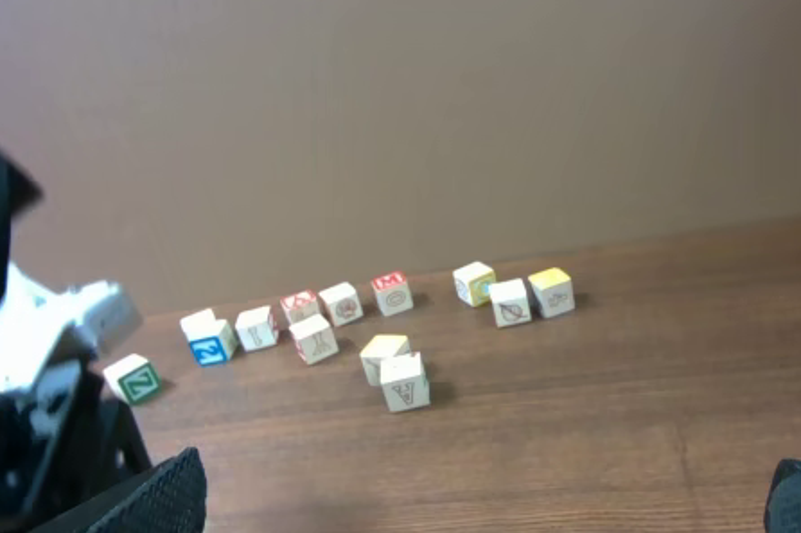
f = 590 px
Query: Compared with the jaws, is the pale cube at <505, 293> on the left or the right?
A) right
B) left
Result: A) right
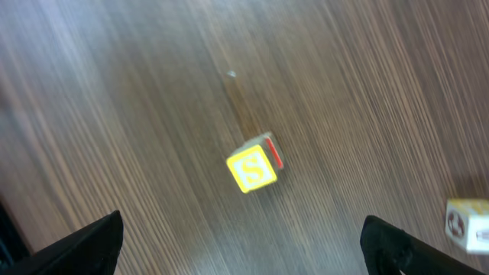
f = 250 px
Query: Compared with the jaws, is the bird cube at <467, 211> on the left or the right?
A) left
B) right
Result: B) right
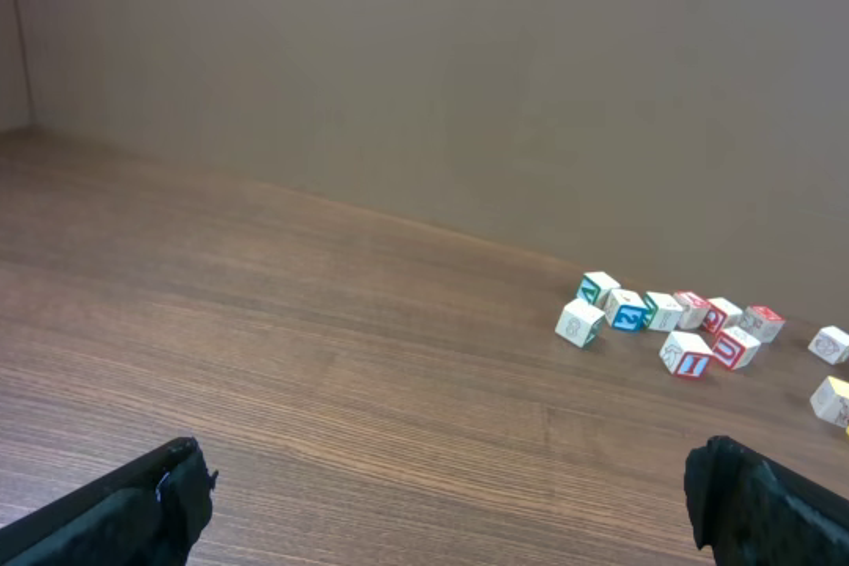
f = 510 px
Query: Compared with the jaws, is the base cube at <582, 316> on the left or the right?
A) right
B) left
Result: A) right
